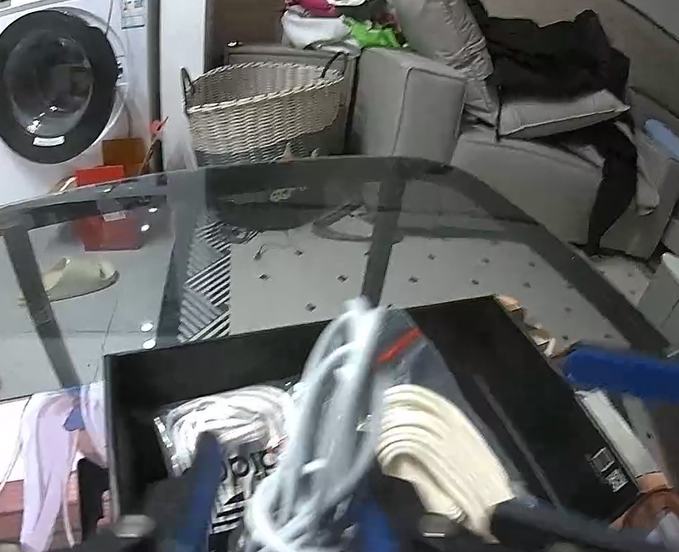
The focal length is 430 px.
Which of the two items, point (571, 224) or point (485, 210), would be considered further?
point (571, 224)

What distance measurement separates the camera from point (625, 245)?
1.54 meters

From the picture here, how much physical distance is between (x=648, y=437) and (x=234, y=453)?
0.28 meters

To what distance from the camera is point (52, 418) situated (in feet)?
0.59

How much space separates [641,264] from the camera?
1638 millimetres

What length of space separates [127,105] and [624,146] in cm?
165.9

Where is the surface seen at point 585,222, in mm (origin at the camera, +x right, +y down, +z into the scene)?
(913, -224, 1401)

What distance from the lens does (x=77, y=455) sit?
6.62 inches

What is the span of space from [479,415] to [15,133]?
4.577 feet

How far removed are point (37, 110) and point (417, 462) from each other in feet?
4.61

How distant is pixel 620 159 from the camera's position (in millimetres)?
1286

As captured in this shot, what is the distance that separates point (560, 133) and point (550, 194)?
23.3cm

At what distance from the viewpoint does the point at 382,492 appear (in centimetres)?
8.5

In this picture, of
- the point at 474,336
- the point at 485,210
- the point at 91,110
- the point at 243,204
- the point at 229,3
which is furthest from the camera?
the point at 229,3

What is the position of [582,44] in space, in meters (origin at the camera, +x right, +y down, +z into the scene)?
(0.927, -0.890, 1.255)

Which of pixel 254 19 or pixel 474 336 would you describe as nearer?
pixel 474 336

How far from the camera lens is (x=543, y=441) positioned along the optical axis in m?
0.16

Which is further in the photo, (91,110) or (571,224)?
(571,224)

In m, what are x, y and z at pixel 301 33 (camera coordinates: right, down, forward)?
(-0.103, -0.826, 1.287)

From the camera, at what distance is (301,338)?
0.538 ft

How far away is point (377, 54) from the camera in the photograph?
121.3 centimetres

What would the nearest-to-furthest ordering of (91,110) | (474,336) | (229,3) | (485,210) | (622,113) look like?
(474,336) < (485,210) < (91,110) < (622,113) < (229,3)

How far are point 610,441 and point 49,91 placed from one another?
4.785 feet
